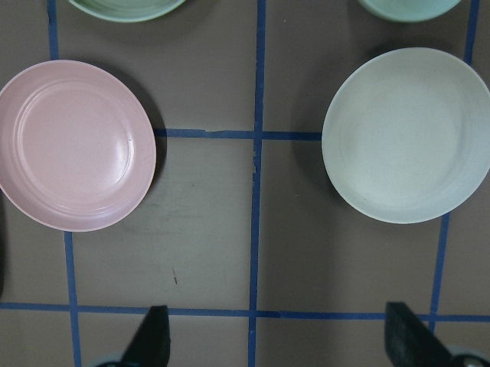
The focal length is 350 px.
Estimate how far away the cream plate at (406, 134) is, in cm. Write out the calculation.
True span ≈ 20.0 cm
Edges: (405, 48), (405, 223)
Span in pixels = 223 - 48 = 175 px
Depth = focal length * true span / span in pixels = 350 * 20.0 / 175 = 40.0 cm
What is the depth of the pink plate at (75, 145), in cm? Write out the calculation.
True span ≈ 20.3 cm
Edges: (78, 61), (78, 232)
Span in pixels = 232 - 61 = 171 px
Depth = focal length * true span / span in pixels = 350 * 20.3 / 171 = 41.5 cm
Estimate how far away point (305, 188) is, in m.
0.448
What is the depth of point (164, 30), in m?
0.413
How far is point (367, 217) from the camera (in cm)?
45.4
